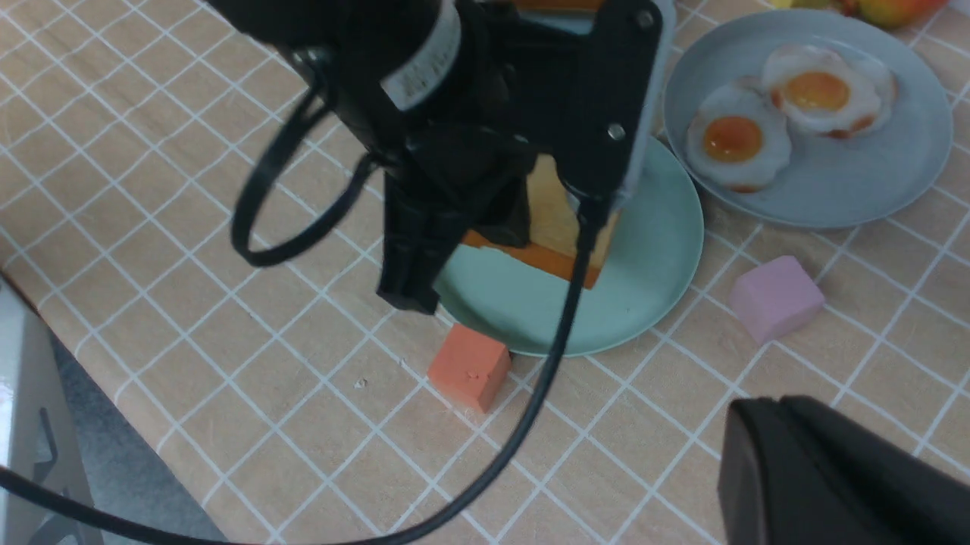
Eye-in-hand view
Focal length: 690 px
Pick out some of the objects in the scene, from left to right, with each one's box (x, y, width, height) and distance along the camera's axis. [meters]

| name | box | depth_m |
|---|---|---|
| orange block | [427, 324, 84, 89] | 0.396 |
| green plate | [436, 139, 268, 218] | 0.448 |
| gray plate | [664, 10, 289, 219] | 0.460 |
| fried egg | [685, 77, 107, 116] | 0.472 |
| pink block | [729, 256, 95, 89] | 0.394 |
| fried egg | [761, 44, 134, 95] | 0.467 |
| fried egg | [850, 58, 49, 77] | 0.482 |

